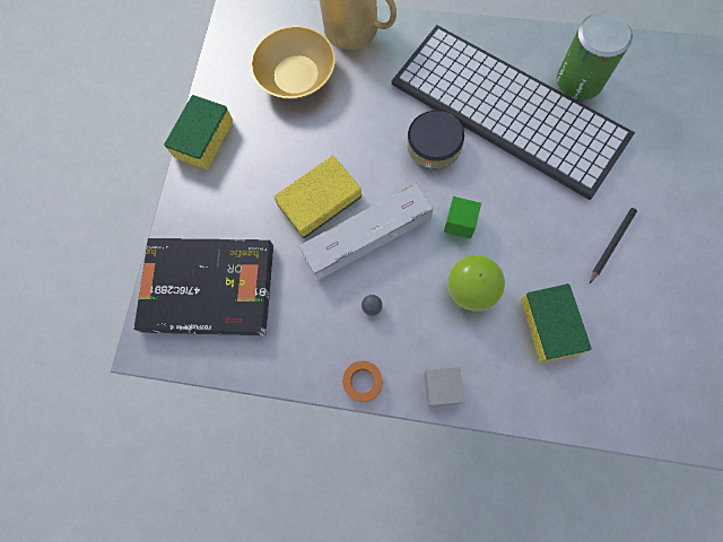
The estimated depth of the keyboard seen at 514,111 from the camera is 32.3 inches.
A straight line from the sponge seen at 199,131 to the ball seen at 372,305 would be 14.9 inches long.
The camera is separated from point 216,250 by 30.3 inches.
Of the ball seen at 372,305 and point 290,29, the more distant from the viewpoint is point 290,29.
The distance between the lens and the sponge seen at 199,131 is 32.0 inches.
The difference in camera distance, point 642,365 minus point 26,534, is -33.6 inches.
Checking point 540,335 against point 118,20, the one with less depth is point 540,335.
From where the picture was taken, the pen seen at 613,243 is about 29.9 inches away.
